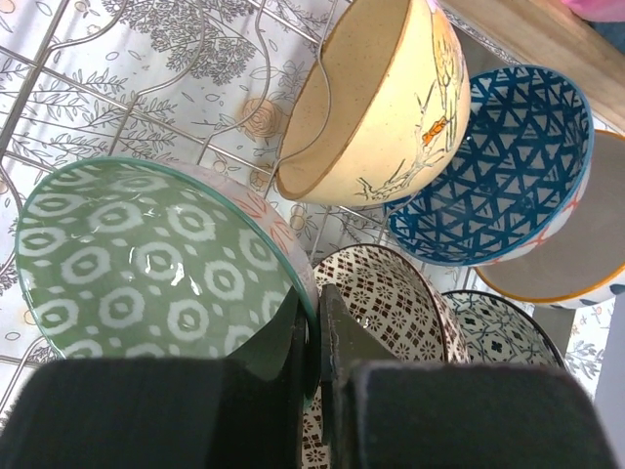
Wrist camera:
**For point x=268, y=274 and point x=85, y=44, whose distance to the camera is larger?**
point x=85, y=44

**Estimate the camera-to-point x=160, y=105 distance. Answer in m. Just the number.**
0.236

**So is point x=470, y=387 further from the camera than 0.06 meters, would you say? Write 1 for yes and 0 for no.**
0

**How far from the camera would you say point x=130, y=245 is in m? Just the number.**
0.163

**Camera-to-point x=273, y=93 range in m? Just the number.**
0.263

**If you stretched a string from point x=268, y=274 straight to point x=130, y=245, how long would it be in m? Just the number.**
0.060

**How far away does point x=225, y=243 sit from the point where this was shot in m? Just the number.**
0.164

